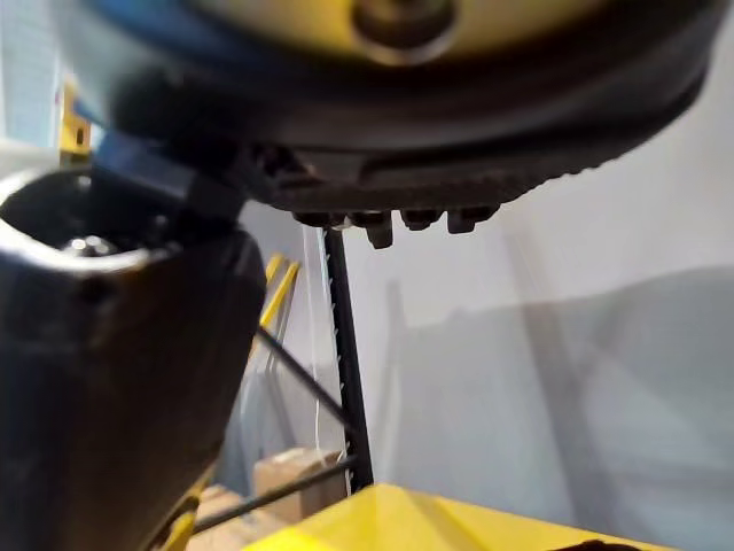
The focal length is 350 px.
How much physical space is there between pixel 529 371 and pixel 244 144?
0.705 metres

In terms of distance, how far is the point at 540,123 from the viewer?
5.2 cm

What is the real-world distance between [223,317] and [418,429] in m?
0.821

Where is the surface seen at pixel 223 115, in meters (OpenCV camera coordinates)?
(-0.023, -0.025, 0.051)

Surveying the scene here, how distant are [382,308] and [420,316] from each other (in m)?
0.105

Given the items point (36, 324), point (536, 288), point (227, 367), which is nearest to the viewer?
point (36, 324)

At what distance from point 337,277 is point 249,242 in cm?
78.2

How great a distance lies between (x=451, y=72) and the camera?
0.047m

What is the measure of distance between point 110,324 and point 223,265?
0.061 ft

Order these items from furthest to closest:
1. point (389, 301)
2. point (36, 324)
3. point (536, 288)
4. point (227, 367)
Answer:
point (389, 301), point (536, 288), point (227, 367), point (36, 324)

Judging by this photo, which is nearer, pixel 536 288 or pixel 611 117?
pixel 611 117

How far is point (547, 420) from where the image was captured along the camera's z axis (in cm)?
64.2

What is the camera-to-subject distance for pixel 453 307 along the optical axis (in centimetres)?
73.7

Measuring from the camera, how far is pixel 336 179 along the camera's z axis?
0.064 m

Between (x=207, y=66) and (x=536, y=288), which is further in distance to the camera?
(x=536, y=288)

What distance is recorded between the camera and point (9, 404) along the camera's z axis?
0.137 feet

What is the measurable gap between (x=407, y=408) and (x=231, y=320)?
0.813m

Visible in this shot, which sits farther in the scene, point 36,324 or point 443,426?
point 443,426

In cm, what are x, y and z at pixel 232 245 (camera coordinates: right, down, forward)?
(-2.5, -0.6, 6.0)

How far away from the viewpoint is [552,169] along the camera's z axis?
6.2 centimetres

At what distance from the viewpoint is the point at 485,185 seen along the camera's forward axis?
0.222ft

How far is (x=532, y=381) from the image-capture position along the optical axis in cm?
65.4

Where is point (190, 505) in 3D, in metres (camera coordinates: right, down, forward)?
(-0.037, 0.045, 0.069)
